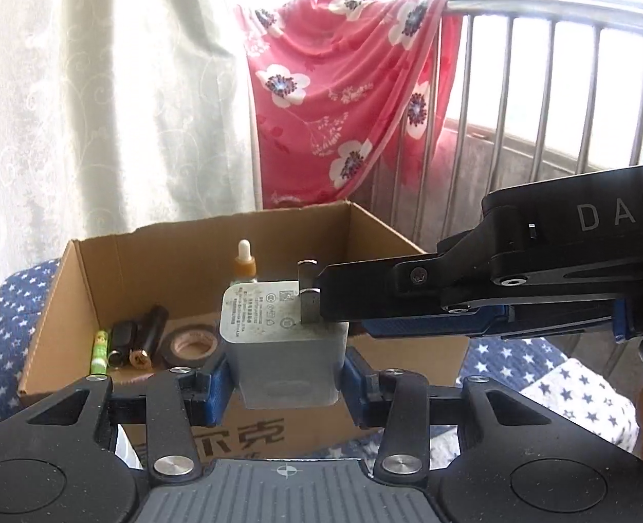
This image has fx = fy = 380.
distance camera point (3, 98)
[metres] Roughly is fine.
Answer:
It's 0.37 m away.
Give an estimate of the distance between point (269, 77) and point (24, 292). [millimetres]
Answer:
About 1281 mm apart.
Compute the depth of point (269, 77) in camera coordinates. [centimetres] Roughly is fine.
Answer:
Its depth is about 141 cm.
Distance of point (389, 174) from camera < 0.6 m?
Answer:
Nope.
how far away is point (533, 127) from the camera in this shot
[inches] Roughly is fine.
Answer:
Roughly 37 in.
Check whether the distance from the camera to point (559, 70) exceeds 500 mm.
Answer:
Yep.
